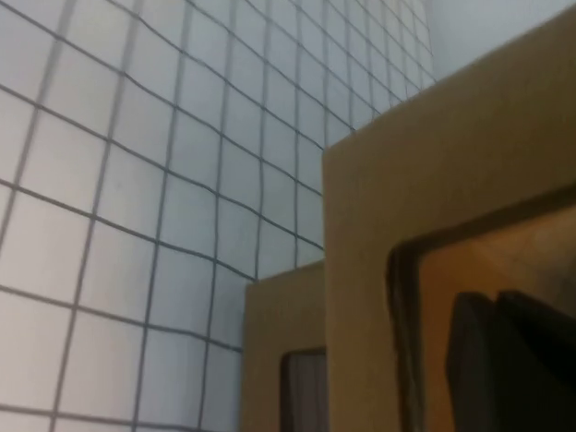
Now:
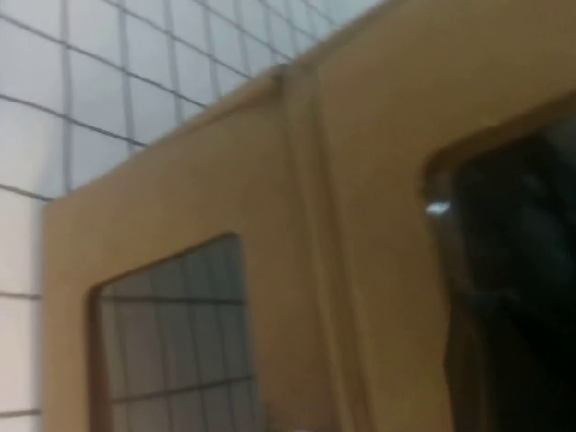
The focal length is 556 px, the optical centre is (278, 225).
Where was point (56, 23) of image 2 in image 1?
[258, 143]
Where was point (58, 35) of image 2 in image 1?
[258, 152]
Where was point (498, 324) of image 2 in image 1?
on the gripper
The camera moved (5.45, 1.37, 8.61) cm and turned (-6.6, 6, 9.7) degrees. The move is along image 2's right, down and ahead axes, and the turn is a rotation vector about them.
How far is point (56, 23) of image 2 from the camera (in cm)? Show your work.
Match in image 1: (258, 143)
Lens distortion: small
With the camera's turn undone = (258, 143) rotated by (6.6, -6, -9.7) degrees = (179, 85)
Parallax in x = 179 - 56 = 123 px
Pixels from centre = 179 - 278 = -99 px
Depth = (focal length * move right - pixels from centre * move ahead) / parallax = (556 * 5.45 - (-99) * 8.61) / 123 = (3030.2 - (-852.39)) / 123 = 3882.59 / 123 = 31.6 cm
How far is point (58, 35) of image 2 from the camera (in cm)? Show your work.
Match in image 1: (258, 152)
Lens distortion: small
With the camera's turn undone = (258, 152) rotated by (6.6, -6, -9.7) degrees = (180, 94)
Parallax in x = 180 - 58 = 122 px
Pixels from centre = 180 - 278 = -98 px
Depth = (focal length * move right - pixels from centre * move ahead) / parallax = (556 * 5.45 - (-98) * 8.61) / 122 = (3030.2 - (-843.78)) / 122 = 3873.98 / 122 = 31.8 cm
